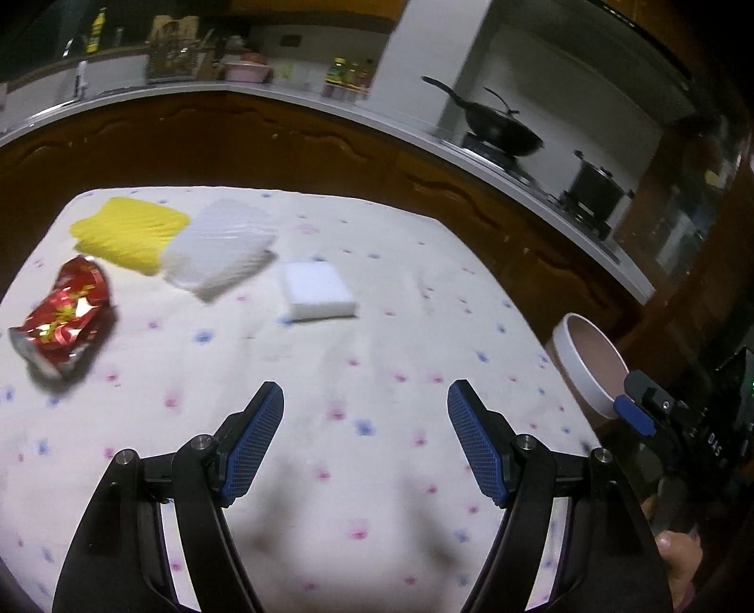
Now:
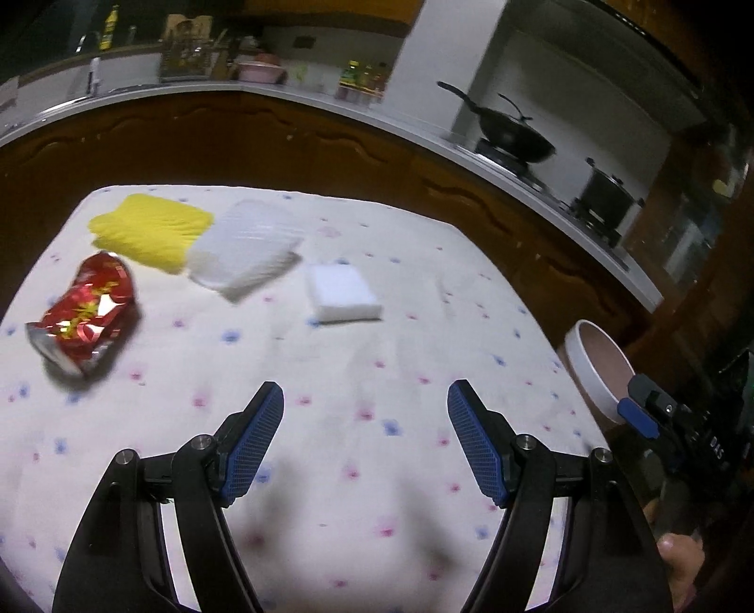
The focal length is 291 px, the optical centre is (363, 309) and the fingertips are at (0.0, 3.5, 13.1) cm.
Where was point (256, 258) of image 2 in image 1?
[230, 257]
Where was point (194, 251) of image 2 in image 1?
[169, 252]
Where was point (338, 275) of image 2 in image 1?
[313, 272]
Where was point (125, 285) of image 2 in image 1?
[101, 288]
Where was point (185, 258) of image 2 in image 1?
[160, 259]
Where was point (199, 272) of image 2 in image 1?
[173, 273]
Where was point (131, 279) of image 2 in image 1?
[107, 281]
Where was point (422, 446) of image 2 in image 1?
[397, 446]
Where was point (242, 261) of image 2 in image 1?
[216, 261]
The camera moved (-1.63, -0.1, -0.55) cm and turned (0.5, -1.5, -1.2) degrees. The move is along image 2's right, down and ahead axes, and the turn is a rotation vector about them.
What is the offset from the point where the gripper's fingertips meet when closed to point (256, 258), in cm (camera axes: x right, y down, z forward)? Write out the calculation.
Match in image 1: (230, 257)
Lens distortion: too large to triangulate
Depth ≈ 24.2 cm
Right of the camera ≈ -9.4 cm
Down from the camera ≈ -4.5 cm
Offset = (right, down, depth) − fingertips = (-9.4, -4.5, 24.2) − (0.0, 3.5, 13.1) = (-9.4, -8.0, 11.1) cm
Is that point where the fingertips would close? no
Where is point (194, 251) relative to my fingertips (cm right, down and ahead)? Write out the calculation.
Match in image 1: (169, 252)
Lens distortion: too large to triangulate
Depth ≈ 22.0 cm
Right of the camera ≈ -14.7 cm
Down from the camera ≈ -5.1 cm
Offset = (right, down, depth) − fingertips = (-14.7, -5.1, 22.0) − (0.0, 3.5, 13.1) = (-14.7, -8.6, 8.9) cm
Is that point where the fingertips would close? no
